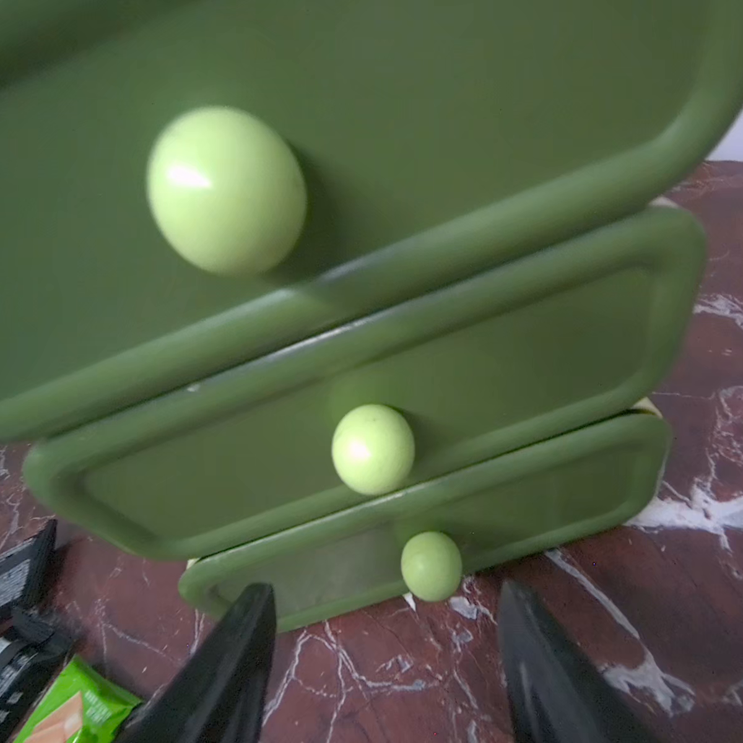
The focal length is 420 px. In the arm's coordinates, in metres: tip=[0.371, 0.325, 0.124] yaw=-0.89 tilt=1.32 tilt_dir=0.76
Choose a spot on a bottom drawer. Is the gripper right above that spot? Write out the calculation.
Bottom drawer: at (540, 501)
Where the gripper would land: (463, 716)
Offset right in the image ≈ 0.045 m
Offset up in the image ≈ 0.051 m
Image right, in the arm's axes = (cos(yaw), sin(yaw)) = (cos(-0.89), sin(-0.89)) = (0.629, -0.777)
Image up, in the arm's axes = (-sin(yaw), cos(yaw)) = (0.777, 0.629)
Move = offset right × image right + offset up × image up = 0.045 × (0.629, -0.777) + 0.051 × (0.777, 0.629) = (0.068, -0.003) m
New position = tip + move = (0.371, 0.325) + (0.068, -0.003) = (0.439, 0.322) m
Distance to move = √(0.068² + (-0.003)²) = 0.068 m
Lined up (within 0.02 m)? 0.068 ≥ 0.02, so no
